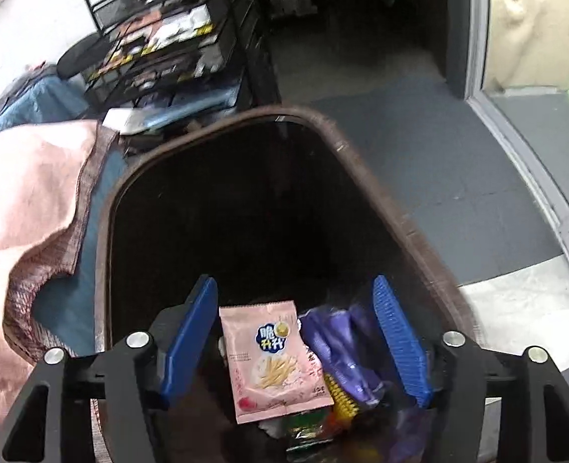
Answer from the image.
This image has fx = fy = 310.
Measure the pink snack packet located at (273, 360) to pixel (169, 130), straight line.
About 0.532 m

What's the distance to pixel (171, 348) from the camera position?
About 0.074 m

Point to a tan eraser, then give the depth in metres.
The camera can't see the tan eraser from here.

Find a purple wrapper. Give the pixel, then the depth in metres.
(339, 350), 0.362 m

